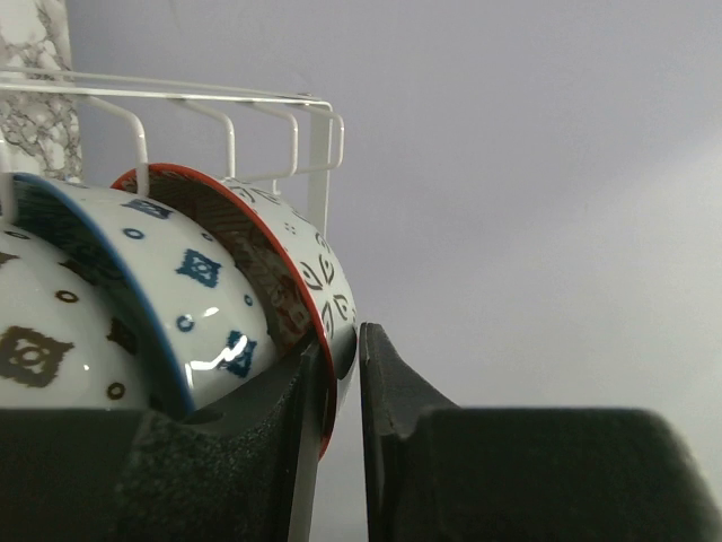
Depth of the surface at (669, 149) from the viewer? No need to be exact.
about 52 cm
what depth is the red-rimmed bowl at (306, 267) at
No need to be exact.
about 13 cm
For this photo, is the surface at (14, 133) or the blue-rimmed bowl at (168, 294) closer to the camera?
the blue-rimmed bowl at (168, 294)
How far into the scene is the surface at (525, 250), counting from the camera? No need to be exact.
about 54 cm
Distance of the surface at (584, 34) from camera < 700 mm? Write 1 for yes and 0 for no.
1
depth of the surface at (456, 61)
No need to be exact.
about 47 cm
